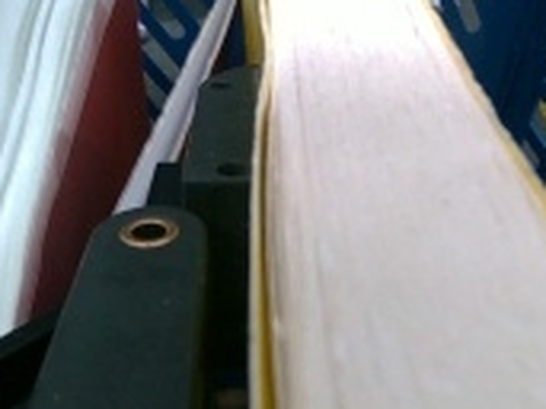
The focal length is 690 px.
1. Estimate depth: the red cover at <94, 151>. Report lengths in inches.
Approx. 4.9 inches.
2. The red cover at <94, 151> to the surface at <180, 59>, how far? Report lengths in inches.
Approx. 3.4 inches.
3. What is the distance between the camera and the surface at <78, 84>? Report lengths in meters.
Approx. 0.127 meters.
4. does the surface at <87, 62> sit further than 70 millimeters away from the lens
Yes.
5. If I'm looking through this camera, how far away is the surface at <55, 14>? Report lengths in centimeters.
Approx. 14.0 centimeters.
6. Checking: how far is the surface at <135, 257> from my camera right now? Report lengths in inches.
Approx. 2.9 inches.
